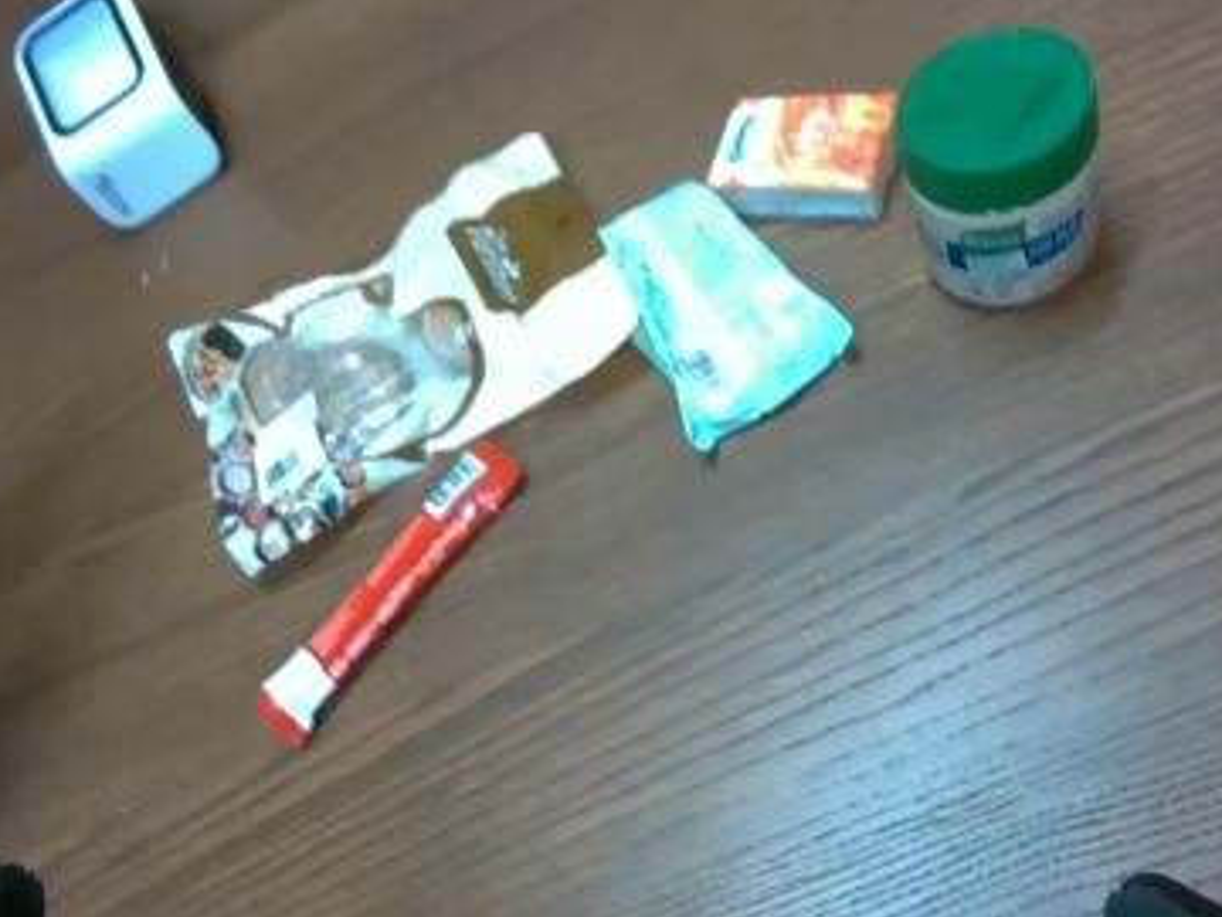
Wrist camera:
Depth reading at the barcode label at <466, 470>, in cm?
50.1cm.
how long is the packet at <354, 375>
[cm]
22.1cm.
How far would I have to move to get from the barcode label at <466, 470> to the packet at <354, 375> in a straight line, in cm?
8.2cm.
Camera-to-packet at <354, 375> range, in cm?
53.4cm.
